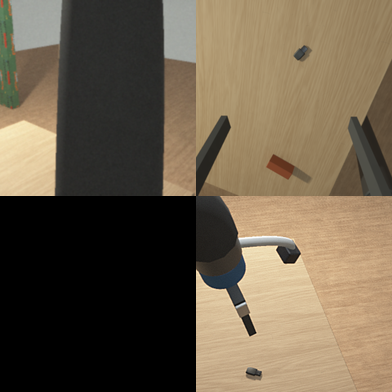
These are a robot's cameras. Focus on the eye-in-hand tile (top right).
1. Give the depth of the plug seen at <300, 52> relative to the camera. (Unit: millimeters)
around 355 millimeters
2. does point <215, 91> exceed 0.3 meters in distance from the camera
yes
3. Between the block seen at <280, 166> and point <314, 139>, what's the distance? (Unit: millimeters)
around 124 millimeters
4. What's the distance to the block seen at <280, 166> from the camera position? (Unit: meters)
around 0.451 meters
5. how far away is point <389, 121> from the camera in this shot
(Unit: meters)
around 1.052 meters
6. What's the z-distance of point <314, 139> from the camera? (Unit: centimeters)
around 42.9 centimeters
